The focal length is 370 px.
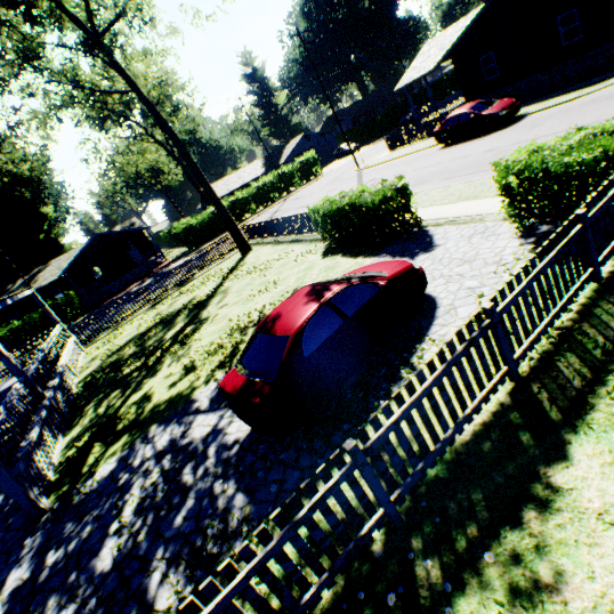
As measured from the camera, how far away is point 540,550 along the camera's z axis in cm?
347

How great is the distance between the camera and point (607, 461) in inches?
149

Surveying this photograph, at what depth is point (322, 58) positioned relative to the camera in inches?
2495

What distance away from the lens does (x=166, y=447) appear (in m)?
8.18

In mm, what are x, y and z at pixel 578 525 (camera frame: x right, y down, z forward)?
(2511, 2007, 3482)

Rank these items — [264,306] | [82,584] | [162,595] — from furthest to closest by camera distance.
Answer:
[264,306]
[82,584]
[162,595]

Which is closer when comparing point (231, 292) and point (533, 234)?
point (533, 234)

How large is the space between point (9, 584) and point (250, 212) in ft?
131

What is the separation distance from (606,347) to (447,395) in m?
2.34

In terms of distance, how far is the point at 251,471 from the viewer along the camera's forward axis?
623 cm

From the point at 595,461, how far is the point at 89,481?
31.2ft

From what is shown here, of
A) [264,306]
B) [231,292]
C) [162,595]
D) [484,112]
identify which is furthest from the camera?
[484,112]

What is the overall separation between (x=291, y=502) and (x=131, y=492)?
525 cm

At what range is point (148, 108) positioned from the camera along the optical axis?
19.4 meters

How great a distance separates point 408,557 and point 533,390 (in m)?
2.62

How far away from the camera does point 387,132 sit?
5323 centimetres

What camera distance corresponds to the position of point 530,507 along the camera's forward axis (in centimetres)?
380

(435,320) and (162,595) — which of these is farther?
(435,320)

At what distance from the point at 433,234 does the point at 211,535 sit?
9.44m

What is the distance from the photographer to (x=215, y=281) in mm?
20842

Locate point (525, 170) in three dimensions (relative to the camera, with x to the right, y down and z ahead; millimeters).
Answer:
(4626, -2907, 7499)

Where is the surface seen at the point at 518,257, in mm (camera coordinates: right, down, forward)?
(4527, -1087, 7693)

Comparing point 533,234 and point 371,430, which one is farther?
point 533,234
